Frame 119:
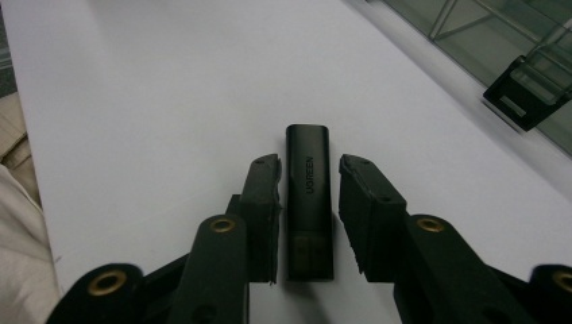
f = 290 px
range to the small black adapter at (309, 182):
94 mm
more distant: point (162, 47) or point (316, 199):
Point (162, 47)
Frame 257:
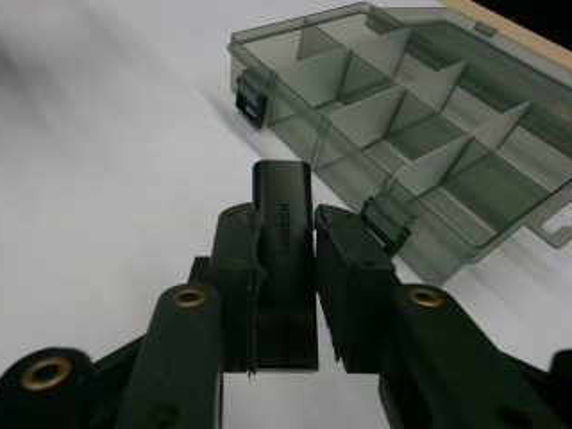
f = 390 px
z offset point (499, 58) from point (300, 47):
64 mm
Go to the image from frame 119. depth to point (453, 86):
155 mm
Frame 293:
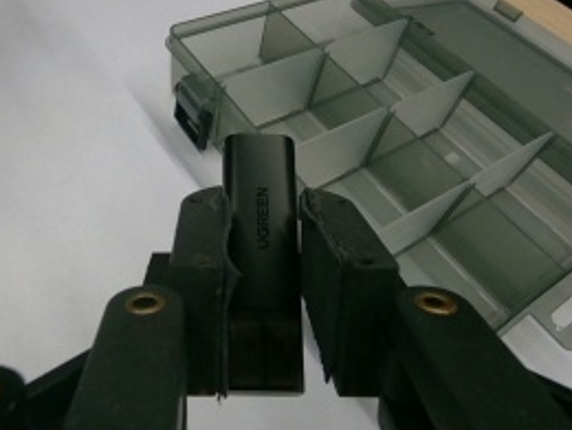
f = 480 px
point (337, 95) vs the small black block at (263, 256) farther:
Point (337, 95)
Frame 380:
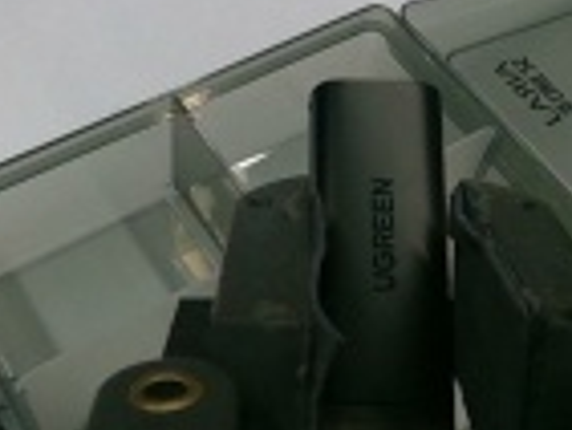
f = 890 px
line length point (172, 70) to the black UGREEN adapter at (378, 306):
195 mm
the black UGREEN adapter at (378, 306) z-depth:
87 mm
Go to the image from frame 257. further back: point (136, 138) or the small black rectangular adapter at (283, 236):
Point (136, 138)
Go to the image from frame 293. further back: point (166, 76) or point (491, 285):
Point (166, 76)
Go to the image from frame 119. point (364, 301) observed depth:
101 mm
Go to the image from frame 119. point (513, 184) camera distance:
127 mm
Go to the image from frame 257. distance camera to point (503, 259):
223 mm
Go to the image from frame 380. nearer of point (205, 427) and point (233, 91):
Point (205, 427)
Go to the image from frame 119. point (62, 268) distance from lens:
101 mm
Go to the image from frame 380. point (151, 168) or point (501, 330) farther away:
Point (151, 168)
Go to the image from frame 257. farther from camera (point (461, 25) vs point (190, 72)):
Point (461, 25)
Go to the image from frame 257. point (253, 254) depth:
76 mm
